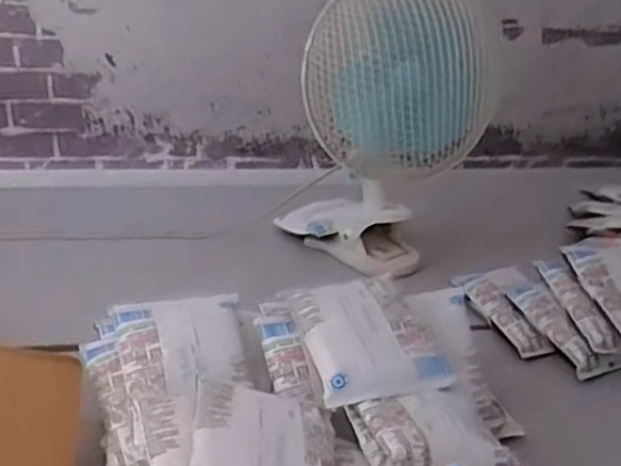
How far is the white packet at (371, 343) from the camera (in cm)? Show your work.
Endpoints: (287, 298), (453, 380)
Real size ≈ 14.1 cm
Size in the image = sqrt((453 - 287)^2 + (380 - 298)^2) = 185 px
Focal length ≈ 720 px
Depth = focal length * real size / size in the image = 720 * 14.1 / 185 = 54.9 cm
